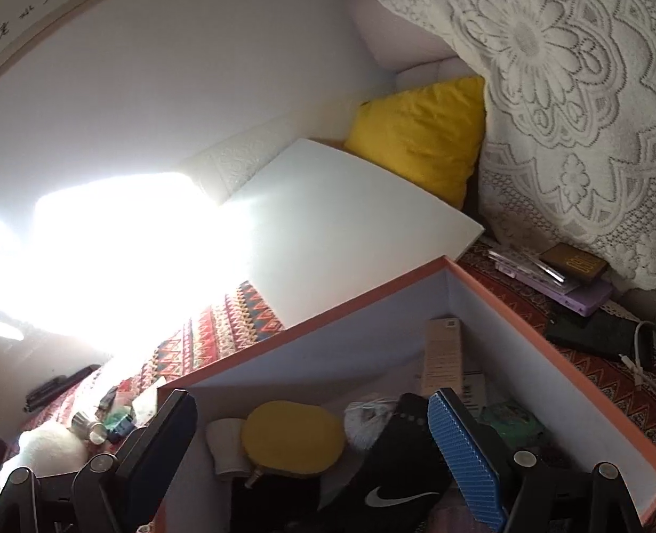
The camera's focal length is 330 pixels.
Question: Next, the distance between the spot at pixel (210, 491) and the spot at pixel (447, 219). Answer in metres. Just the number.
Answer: 0.466

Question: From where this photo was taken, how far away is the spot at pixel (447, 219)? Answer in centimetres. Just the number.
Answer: 46.3

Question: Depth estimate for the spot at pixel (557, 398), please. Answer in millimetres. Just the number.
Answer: 197

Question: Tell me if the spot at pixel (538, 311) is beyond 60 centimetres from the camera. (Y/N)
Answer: N

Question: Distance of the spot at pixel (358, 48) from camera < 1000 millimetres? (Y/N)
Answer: Y

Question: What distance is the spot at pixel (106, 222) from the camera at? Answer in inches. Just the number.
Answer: 25.1

